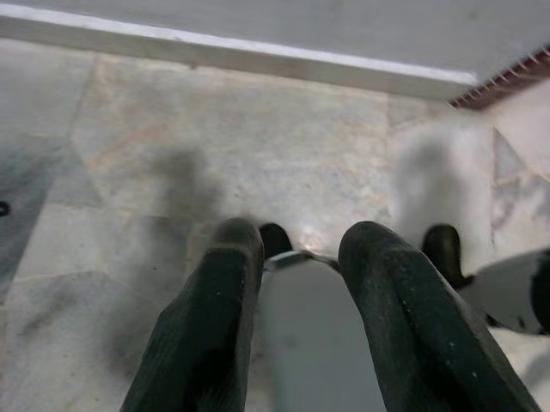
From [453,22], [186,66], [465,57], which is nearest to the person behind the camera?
[453,22]

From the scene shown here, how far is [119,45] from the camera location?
60.3 cm

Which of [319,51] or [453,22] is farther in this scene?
[319,51]

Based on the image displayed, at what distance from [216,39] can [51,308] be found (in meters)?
0.537

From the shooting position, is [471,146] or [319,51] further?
[471,146]

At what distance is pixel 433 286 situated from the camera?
2.57 inches

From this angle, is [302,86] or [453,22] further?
[302,86]

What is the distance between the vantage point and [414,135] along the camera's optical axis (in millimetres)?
662

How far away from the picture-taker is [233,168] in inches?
25.19

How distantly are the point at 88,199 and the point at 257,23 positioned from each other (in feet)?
1.363

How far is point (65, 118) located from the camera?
2.049 ft

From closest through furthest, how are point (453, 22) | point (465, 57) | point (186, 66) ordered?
point (453, 22) → point (465, 57) → point (186, 66)

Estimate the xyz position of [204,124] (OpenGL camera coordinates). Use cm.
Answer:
(-13.3, 14.9, -63.8)

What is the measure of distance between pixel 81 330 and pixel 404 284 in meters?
0.676

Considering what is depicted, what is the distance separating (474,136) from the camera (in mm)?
668

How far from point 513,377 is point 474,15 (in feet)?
1.677

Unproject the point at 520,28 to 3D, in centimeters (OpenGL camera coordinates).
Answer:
(31.7, 23.2, -45.0)

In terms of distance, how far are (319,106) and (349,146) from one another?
9.4 cm

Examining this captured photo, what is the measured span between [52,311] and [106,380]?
152mm

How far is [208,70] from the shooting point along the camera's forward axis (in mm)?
639

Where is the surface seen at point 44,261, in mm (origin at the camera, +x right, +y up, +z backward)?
(-408, -97, -605)

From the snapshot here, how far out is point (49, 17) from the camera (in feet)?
1.812

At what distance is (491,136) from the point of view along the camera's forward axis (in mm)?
669
